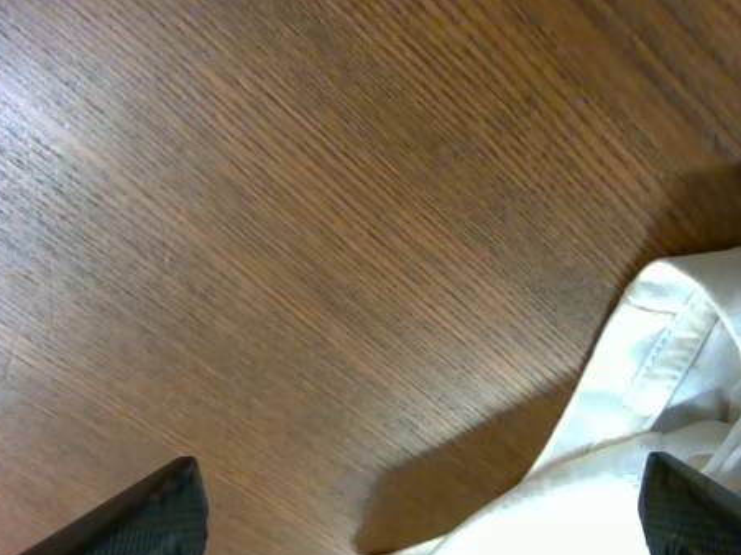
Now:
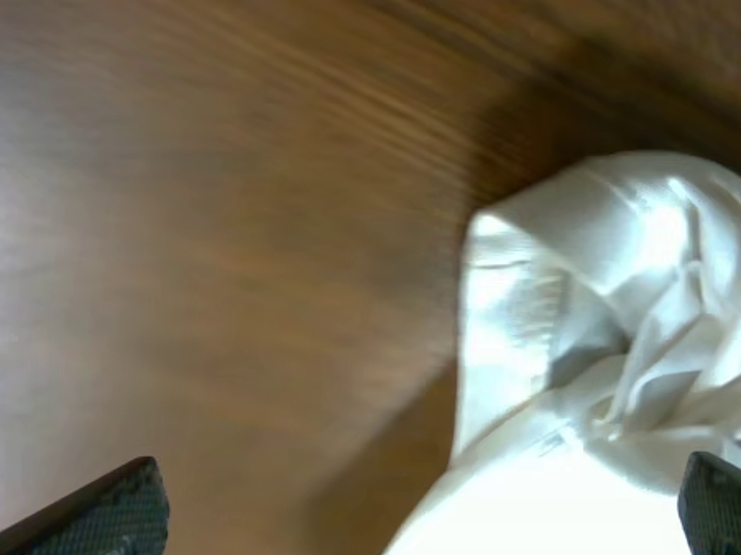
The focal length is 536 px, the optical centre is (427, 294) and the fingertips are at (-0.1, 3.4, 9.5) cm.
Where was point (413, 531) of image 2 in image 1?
[476, 525]
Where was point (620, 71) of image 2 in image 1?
out of view
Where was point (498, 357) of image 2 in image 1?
[618, 389]
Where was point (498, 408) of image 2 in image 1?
[596, 436]
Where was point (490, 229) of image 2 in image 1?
[658, 276]
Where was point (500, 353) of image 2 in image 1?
[621, 387]
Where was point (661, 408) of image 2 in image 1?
out of view
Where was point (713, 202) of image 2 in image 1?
out of view
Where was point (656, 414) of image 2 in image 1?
out of view
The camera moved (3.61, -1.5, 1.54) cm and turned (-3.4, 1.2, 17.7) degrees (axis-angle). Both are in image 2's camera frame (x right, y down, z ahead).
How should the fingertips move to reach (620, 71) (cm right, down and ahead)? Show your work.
In image 1: out of view, so can't triangulate
Depth by eye ≈ 10.9 cm
Right of the camera = (x - centre x) × depth / focal length = (620 - 427) × 10.9 / 536 = 3.9 cm
Down from the camera = (y - centre y) × depth / focal length = (71 - 294) × 10.9 / 536 = -4.5 cm
From the fingertips = (right, down, depth) - fingertips = (3.9, -4.5, 10.9) - (-0.1, 3.4, 9.5) = (4.0, -7.9, 1.4) cm
If I closed now, would that point be between the fingertips? no
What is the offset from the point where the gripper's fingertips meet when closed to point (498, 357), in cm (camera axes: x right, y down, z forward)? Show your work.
In image 1: (618, 389)
Lens distortion: small
Without the rotation = (618, 389) rotated by (3.4, -1.2, -17.7) degrees = (619, 297)
Disparity in x = 619 - 498 = 121 px
Pixels from centre = 619 - 427 = 192 px
Depth = (focal length × move right - pixels from centre × move ahead) / disparity = (536 × 3.61 - 192 × 1.54) / 121 = (1934.96 - 295.68) / 121 = 1639.28 / 121 = 13.5 cm
Right of the camera = (x - centre x) × depth / focal length = (498 - 427) × 13.5 / 536 = 1.8 cm
Down from the camera = (y - centre y) × depth / focal length = (357 - 294) × 13.5 / 536 = 1.6 cm
From the fingertips = (right, down, depth) - fingertips = (1.8, 1.6, 13.5) - (-0.1, 3.4, 9.5) = (1.9, -1.8, 4.0) cm
If I closed now, would that point be between the fingertips? no
